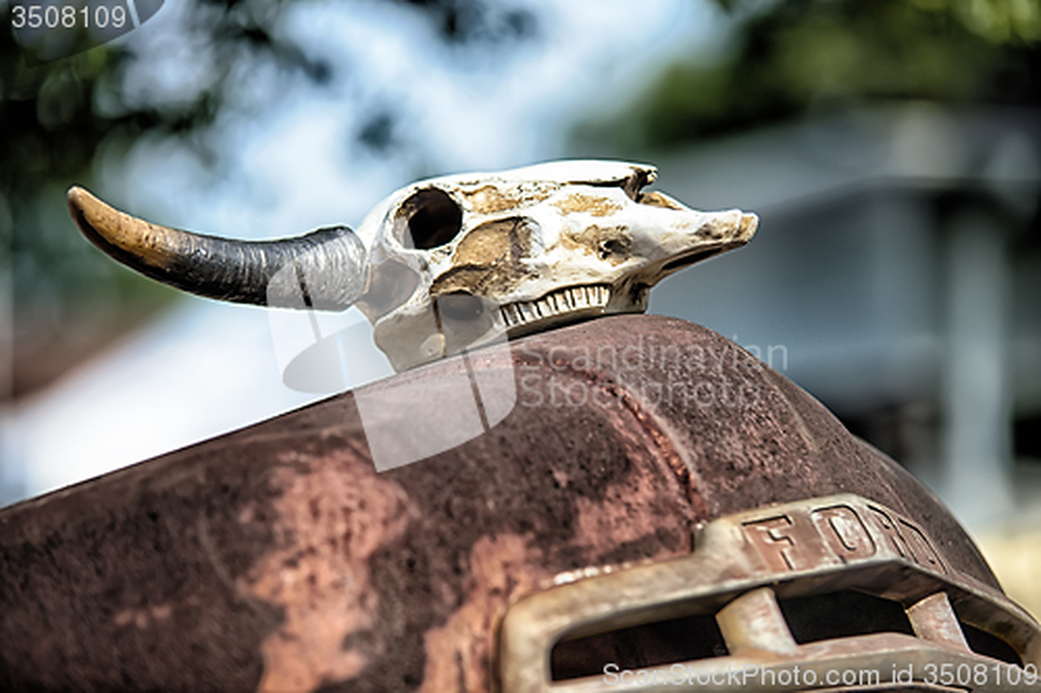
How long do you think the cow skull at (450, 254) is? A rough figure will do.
around 0.6 metres
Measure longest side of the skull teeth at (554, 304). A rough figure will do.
around 0.1 metres
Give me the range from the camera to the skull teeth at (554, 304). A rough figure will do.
around 1.4 metres
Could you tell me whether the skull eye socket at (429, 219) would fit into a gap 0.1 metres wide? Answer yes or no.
yes
